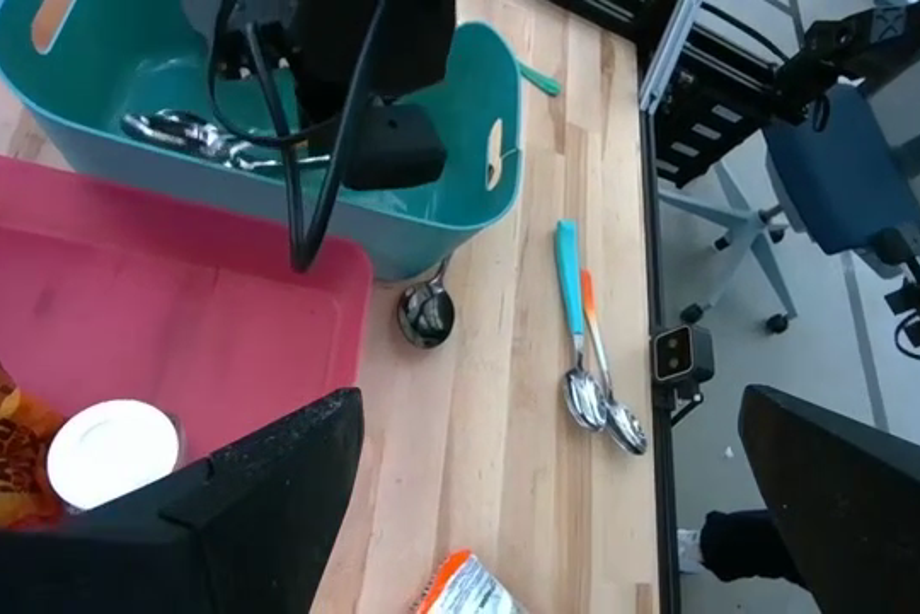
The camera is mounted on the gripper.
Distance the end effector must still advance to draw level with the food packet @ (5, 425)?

10.1cm

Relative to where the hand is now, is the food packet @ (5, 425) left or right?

left

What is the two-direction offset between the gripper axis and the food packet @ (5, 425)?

21.8cm left and 6.7cm down

